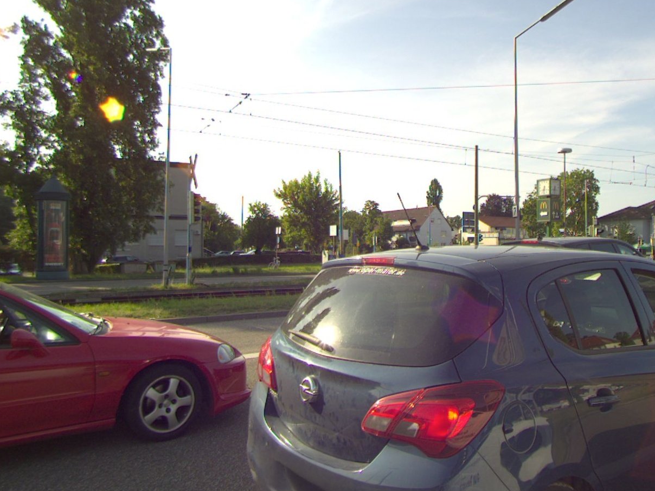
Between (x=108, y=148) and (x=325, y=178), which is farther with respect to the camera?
(x=325, y=178)

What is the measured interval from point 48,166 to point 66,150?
10.8 feet

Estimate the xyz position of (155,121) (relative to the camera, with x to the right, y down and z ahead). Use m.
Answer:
(-12.20, -8.54, 38.93)

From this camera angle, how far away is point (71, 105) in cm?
3349

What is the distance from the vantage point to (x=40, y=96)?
3948 cm

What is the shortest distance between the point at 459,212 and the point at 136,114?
27.6 meters

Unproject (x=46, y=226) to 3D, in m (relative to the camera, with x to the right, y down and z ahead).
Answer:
(-14.39, -0.94, 28.42)

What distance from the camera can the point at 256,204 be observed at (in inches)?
2272

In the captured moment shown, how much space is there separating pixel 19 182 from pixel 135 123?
8467 millimetres

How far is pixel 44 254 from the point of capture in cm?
2840

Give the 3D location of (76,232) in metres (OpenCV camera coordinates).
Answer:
(-16.37, -0.84, 36.05)

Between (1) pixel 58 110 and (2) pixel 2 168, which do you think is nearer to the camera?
(2) pixel 2 168

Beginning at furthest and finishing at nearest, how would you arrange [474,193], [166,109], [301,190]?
[301,190], [474,193], [166,109]

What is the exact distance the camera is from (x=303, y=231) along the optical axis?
2514 inches

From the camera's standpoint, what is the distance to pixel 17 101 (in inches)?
1314

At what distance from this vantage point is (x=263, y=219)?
188 ft

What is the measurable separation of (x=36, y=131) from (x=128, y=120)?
561 centimetres

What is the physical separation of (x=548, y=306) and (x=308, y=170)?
61.1 metres

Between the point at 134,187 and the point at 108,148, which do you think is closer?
the point at 108,148

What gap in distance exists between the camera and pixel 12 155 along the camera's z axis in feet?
118

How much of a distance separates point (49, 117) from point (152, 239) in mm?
27476

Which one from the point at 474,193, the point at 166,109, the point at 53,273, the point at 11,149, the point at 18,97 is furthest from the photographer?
the point at 474,193

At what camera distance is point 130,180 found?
39232 millimetres
